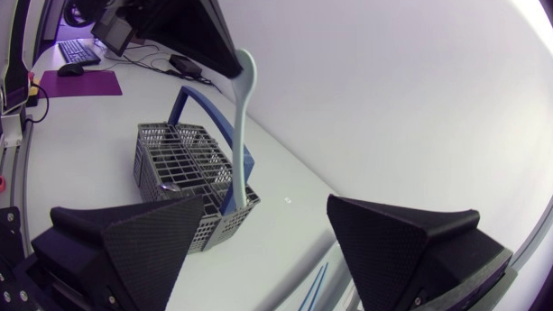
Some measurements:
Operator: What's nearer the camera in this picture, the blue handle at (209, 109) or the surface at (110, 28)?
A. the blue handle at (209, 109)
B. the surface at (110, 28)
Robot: A
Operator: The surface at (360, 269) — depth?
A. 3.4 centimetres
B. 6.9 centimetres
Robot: B
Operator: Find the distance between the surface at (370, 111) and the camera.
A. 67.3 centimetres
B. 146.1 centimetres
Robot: A
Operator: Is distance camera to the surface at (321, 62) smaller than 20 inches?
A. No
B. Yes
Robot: A
